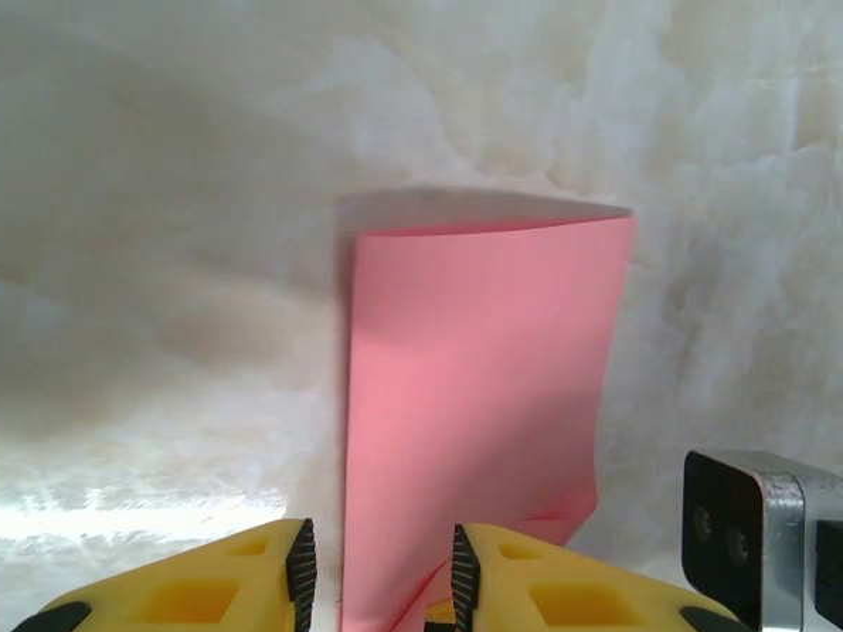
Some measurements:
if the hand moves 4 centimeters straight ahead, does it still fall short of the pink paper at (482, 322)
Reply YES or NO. YES.
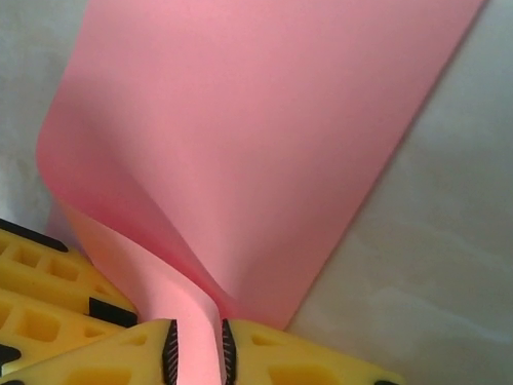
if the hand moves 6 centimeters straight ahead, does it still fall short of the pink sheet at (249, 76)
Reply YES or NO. NO.
